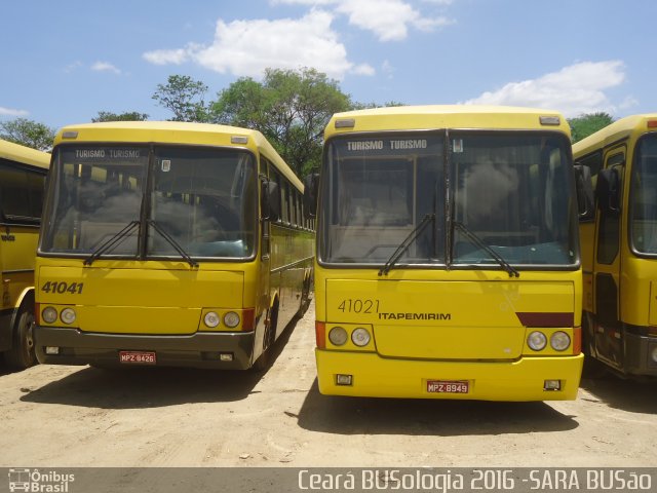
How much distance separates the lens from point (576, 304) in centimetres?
594

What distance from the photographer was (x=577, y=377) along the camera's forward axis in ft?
19.5

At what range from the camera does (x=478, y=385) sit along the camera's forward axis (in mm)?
5949

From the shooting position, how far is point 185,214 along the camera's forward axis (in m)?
7.29

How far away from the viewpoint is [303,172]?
33.5m

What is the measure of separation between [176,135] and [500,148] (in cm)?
368

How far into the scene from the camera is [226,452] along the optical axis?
554 cm

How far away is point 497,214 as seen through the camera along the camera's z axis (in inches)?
239

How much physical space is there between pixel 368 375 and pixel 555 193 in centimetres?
251

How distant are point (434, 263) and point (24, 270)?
6.23 m

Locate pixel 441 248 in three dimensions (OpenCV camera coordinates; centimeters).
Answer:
(108, 1, 606)

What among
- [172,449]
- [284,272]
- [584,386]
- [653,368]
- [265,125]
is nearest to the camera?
[172,449]

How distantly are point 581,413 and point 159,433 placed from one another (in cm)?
448

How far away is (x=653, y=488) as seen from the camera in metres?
4.67

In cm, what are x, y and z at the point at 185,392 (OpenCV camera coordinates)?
(-177, 181, 788)

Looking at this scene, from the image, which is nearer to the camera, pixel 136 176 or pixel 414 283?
pixel 414 283

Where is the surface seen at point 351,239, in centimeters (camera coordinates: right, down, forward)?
(22, -6, 618)

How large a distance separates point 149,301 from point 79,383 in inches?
83.6

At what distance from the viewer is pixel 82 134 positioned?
7.40m

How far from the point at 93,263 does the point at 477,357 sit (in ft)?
14.1

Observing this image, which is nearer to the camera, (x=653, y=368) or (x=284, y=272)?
(x=653, y=368)

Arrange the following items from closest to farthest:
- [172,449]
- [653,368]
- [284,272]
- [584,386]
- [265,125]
[172,449], [653,368], [584,386], [284,272], [265,125]

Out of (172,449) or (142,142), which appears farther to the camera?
(142,142)
